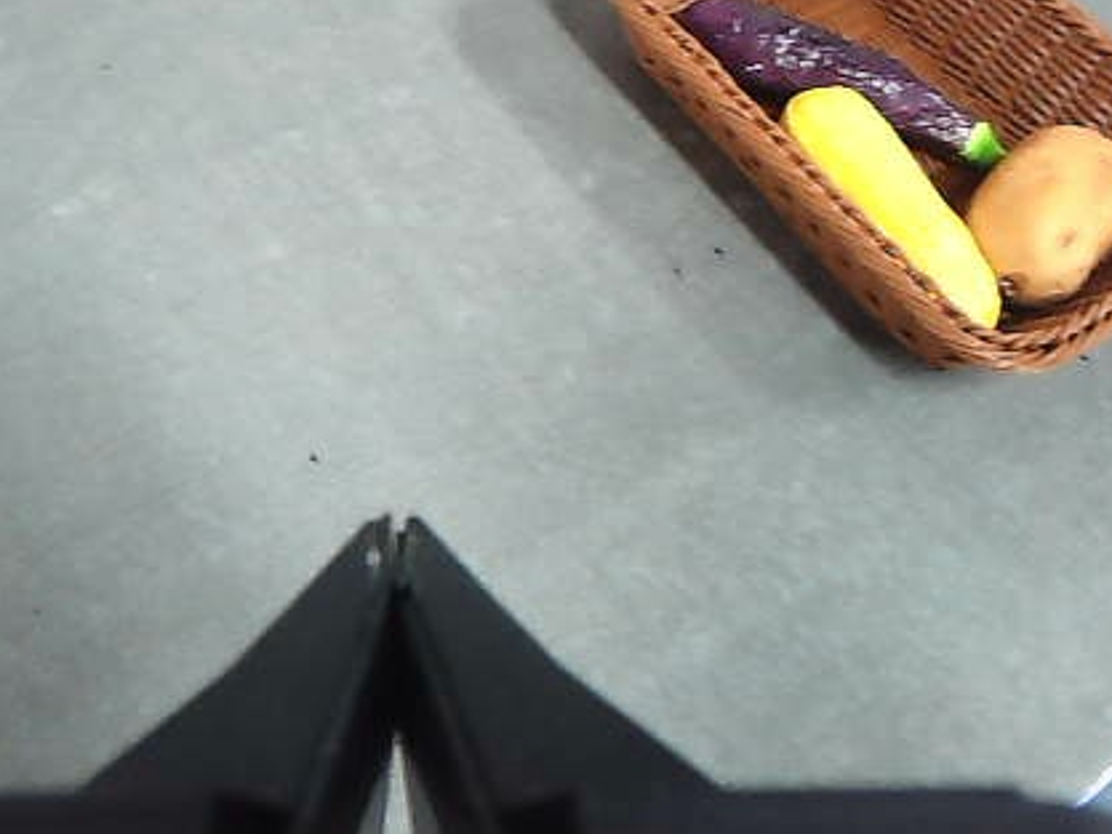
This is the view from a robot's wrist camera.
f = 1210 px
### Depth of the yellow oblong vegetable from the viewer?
50.9 centimeters or so.

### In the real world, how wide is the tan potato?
roughly 7.7 centimeters

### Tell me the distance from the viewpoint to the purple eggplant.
Maybe 57.0 centimeters.

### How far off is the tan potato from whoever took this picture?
About 50.6 centimeters.

